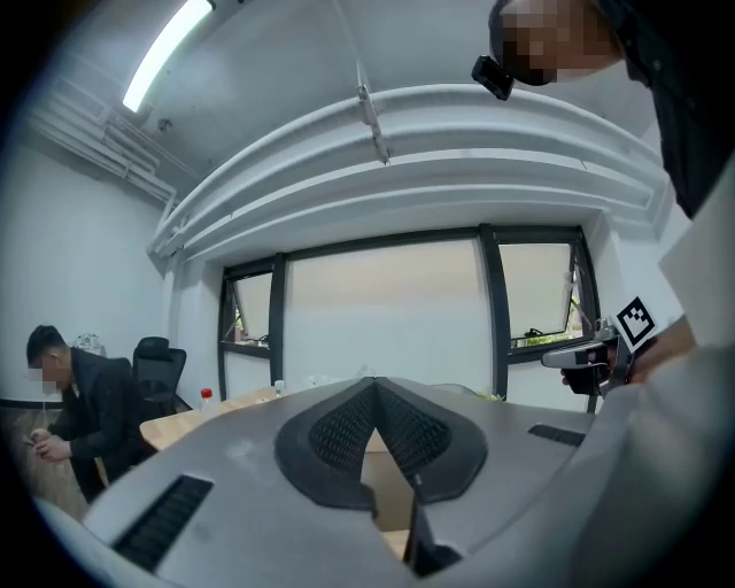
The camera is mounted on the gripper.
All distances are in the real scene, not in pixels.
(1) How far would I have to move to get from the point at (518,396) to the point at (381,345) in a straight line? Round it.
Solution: 101 cm.
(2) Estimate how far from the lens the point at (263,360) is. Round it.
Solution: 138 cm.
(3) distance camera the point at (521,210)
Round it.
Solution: 80 cm.
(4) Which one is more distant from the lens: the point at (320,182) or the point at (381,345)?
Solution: The point at (381,345).
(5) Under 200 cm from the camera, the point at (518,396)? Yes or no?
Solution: Yes.
